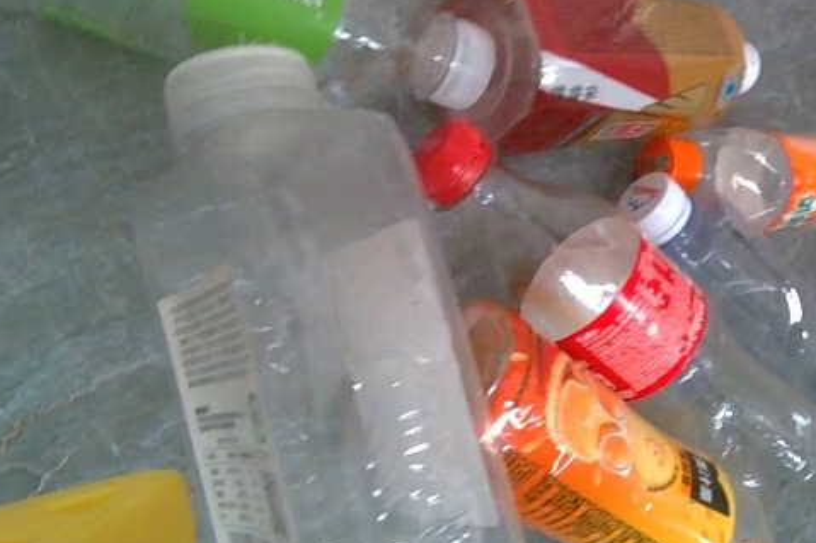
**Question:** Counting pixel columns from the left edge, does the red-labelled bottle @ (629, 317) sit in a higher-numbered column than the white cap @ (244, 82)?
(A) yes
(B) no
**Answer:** A

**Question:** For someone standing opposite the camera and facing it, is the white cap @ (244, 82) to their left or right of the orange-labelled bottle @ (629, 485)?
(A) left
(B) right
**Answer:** B

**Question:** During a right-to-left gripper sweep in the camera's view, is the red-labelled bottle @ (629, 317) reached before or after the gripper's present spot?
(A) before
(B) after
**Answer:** A

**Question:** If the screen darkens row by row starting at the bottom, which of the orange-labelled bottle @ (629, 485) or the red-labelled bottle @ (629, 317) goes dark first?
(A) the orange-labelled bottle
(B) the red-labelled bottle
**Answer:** A

